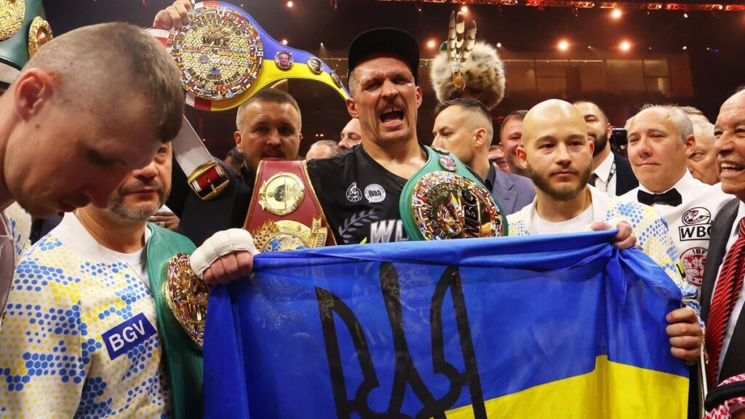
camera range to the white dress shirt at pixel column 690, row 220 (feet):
8.4
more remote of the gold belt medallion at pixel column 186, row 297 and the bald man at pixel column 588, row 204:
bald man
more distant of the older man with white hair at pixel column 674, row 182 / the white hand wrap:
older man with white hair
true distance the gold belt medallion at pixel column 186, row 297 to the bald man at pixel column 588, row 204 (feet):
3.5
